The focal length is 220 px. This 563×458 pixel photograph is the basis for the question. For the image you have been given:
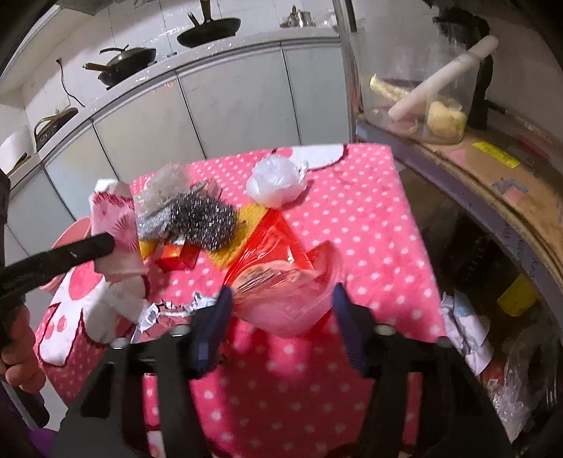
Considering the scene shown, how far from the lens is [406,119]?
282 millimetres

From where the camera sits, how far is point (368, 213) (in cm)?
21.3

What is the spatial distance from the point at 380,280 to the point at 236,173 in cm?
26.2

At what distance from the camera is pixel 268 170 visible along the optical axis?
0.717ft

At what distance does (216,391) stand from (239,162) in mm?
320

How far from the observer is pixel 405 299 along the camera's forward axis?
0.448 feet

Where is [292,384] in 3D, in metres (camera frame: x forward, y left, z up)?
(0.115, -0.006, -0.097)

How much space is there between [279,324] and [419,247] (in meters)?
0.133

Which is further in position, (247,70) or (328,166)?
(247,70)

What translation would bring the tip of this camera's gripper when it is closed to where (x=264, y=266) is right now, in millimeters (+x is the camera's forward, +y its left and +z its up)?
(29, 14, 12)

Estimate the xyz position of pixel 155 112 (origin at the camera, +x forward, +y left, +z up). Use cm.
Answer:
(60.8, 46.8, 44.7)

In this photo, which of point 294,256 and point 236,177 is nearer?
point 294,256

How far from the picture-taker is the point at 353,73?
315 millimetres

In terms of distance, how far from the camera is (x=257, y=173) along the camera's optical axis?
225mm

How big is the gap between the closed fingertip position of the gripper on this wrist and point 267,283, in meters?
0.021

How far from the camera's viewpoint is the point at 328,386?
0.359 feet

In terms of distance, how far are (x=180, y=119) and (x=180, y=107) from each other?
0.161 ft

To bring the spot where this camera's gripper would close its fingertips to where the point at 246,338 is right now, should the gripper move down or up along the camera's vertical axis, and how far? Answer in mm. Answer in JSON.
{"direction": "down", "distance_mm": 41}

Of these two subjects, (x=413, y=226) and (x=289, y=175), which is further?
(x=289, y=175)

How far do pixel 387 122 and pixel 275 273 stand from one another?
0.318 metres

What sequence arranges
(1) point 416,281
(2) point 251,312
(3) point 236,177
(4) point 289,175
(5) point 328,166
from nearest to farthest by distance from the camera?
(2) point 251,312 → (1) point 416,281 → (4) point 289,175 → (5) point 328,166 → (3) point 236,177

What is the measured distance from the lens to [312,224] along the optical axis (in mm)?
220

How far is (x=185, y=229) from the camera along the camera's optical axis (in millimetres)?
193

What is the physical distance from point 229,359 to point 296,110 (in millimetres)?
869

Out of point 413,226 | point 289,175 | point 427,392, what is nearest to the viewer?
point 427,392

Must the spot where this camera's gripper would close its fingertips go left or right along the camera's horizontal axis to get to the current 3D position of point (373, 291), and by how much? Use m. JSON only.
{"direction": "right", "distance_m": 0.069}

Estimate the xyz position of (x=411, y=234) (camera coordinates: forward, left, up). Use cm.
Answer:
(17.2, -11.7, -0.1)
